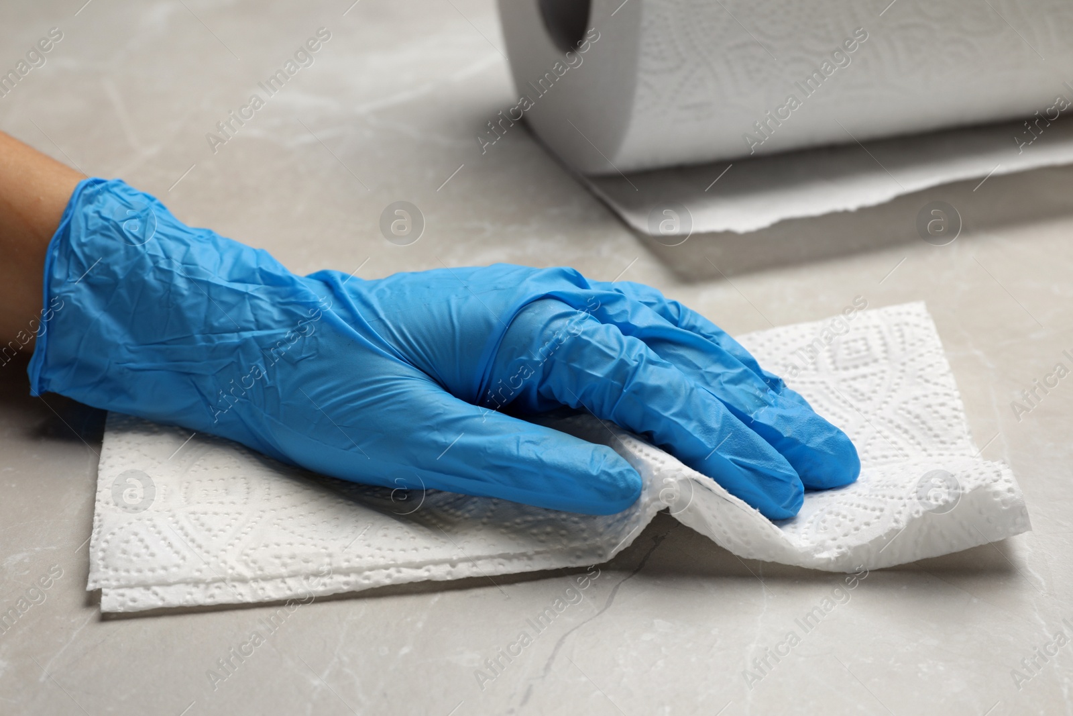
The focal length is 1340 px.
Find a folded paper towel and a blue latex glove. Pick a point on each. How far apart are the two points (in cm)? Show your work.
Folded paper towel: pixel (448, 535), depth ≈ 35.9 cm
Blue latex glove: pixel (409, 366), depth ≈ 36.6 cm
Offset across the image ≈ 4.6 cm
Depth offset = 36.6 - 35.9 = 0.7 cm
Straight-line distance = √(offset across the image² + depth offset²) = √(4.6² + 0.7²) = 4.7 cm
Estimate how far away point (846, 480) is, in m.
0.368
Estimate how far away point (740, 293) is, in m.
0.466
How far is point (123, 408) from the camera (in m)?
0.383
